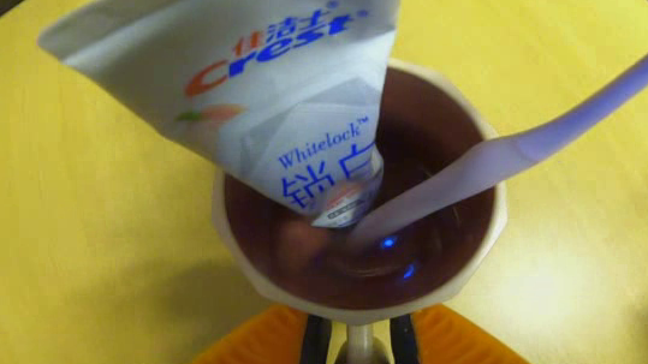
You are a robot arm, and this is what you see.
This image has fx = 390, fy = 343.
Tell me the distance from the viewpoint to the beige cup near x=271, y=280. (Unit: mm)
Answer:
Roughly 93 mm from the viewpoint.
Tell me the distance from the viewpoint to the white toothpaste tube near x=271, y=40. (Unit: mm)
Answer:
Roughly 51 mm from the viewpoint.
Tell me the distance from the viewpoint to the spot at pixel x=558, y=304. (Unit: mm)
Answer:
Roughly 200 mm from the viewpoint.
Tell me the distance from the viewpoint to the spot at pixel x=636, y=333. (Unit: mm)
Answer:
Roughly 189 mm from the viewpoint.
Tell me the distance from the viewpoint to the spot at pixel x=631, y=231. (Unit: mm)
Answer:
Roughly 204 mm from the viewpoint.
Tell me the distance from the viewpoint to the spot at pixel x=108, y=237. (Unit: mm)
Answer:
Roughly 232 mm from the viewpoint.
